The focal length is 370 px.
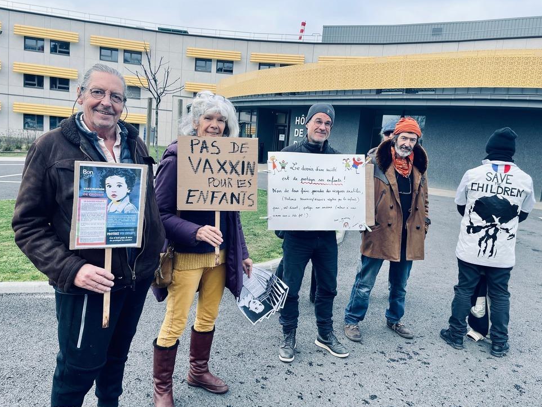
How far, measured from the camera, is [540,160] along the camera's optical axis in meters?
15.2

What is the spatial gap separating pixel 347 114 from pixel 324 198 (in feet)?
56.1

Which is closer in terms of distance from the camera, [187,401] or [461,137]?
[187,401]

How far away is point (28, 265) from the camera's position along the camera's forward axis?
16.2 feet

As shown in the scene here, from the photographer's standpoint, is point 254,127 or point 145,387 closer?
point 145,387

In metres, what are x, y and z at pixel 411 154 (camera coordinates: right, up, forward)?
(1.44, 0.50, 3.76)

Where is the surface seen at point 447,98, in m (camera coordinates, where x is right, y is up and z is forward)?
(7.43, 4.42, 15.43)

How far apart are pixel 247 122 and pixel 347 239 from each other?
20.6 metres

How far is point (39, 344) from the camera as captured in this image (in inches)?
127

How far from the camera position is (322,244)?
11.1 feet

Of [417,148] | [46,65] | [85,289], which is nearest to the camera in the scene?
[85,289]

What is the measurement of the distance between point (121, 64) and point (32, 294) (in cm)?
3517

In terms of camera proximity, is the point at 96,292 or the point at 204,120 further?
the point at 204,120

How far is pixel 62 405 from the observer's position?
205cm

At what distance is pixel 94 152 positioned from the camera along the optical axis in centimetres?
195

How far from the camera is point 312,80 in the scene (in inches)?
746

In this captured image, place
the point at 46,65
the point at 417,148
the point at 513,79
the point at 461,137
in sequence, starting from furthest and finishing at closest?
the point at 46,65, the point at 461,137, the point at 513,79, the point at 417,148

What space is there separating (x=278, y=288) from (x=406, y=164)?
1.80 metres

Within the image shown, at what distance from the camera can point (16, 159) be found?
1980 centimetres

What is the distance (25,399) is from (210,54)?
3526cm

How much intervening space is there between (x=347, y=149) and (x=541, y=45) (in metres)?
10.3

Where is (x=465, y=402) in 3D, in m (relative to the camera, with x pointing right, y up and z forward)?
(1.50, -1.53, 2.84)

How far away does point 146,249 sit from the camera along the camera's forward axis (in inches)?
84.6
